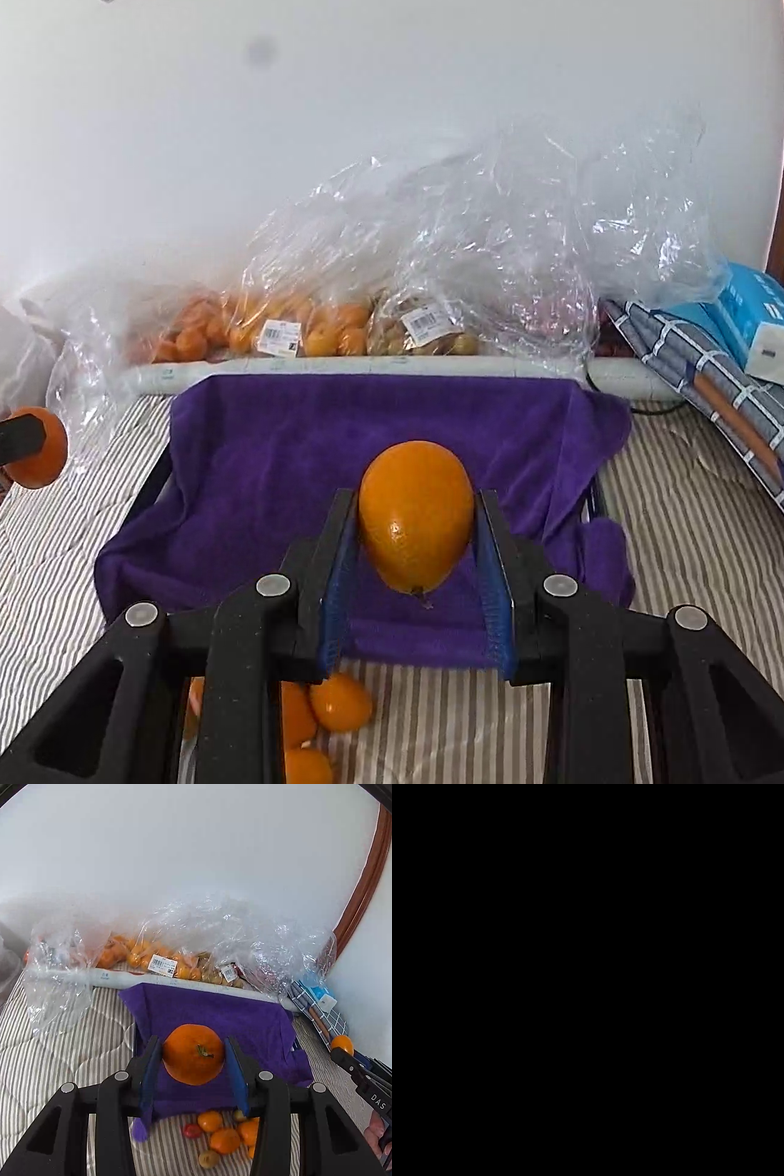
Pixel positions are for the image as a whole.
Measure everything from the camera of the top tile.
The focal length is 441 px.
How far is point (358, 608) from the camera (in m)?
0.244
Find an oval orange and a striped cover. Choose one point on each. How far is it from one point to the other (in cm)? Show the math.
Oval orange: at (417, 517), depth ≈ 10.7 cm
Striped cover: at (728, 547), depth ≈ 23.9 cm
Gap in the image plane ≈ 23.5 cm
Depth gap = 23.9 - 10.7 = 13.2 cm
Straight-line distance = √(gap in the image plane² + depth gap²) = √(23.5² + 13.2²) = 27.0 cm
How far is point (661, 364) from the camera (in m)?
0.331
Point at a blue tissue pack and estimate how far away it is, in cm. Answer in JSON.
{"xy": [765, 323], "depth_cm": 28.2}
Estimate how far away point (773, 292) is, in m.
0.322
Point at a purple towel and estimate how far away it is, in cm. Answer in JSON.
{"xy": [335, 446], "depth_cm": 34.7}
